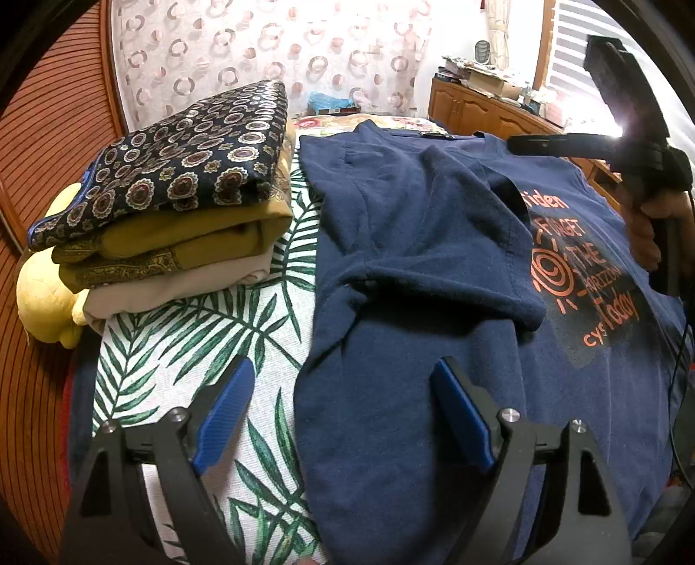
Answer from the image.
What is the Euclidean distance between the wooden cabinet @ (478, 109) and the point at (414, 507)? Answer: Close to 2044 mm.
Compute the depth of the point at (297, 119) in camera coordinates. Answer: It's about 1135 mm away.
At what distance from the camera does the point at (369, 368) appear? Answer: 113 mm, roughly.
